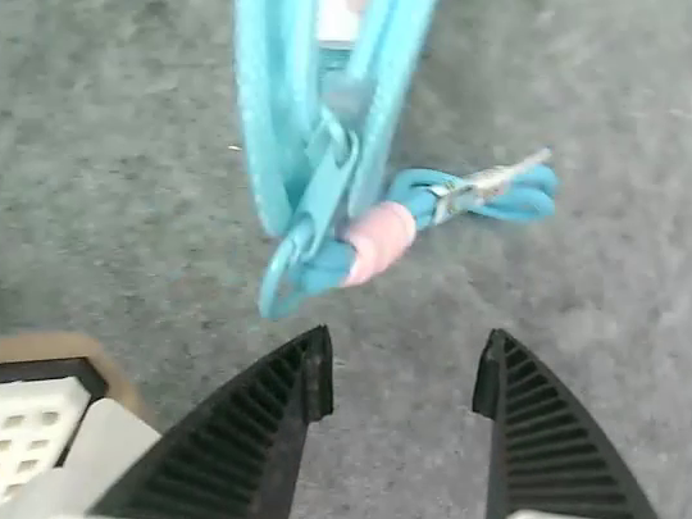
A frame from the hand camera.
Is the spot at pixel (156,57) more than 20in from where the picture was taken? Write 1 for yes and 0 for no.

0

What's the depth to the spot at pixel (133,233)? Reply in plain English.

I'd say 7.7in.

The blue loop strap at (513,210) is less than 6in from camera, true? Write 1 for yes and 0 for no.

0

